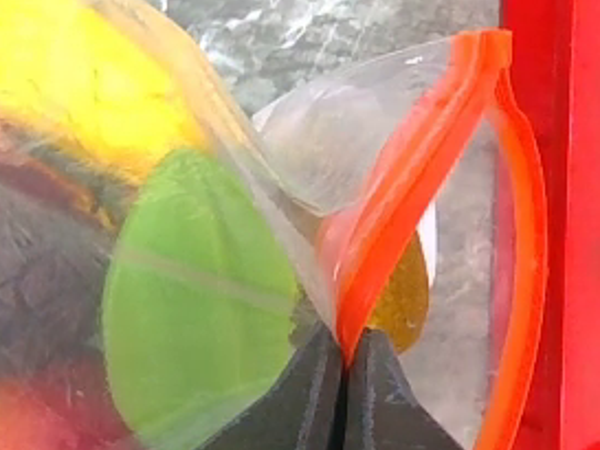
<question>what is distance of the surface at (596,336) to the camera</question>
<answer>The surface at (596,336) sits about 50.0 centimeters away.</answer>
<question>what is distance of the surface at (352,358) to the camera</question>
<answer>The surface at (352,358) sits about 12.6 centimeters away.</answer>
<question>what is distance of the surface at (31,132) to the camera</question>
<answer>The surface at (31,132) sits about 27.5 centimeters away.</answer>
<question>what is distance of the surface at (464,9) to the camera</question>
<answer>The surface at (464,9) sits about 45.2 centimeters away.</answer>
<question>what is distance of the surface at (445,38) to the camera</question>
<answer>The surface at (445,38) sits about 44.6 centimeters away.</answer>
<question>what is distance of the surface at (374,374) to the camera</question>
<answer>The surface at (374,374) sits about 11.5 centimeters away.</answer>
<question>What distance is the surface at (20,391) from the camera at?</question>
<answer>27.3 centimeters, roughly.</answer>
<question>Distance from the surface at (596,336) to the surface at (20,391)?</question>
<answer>Close to 34.7 centimeters.</answer>
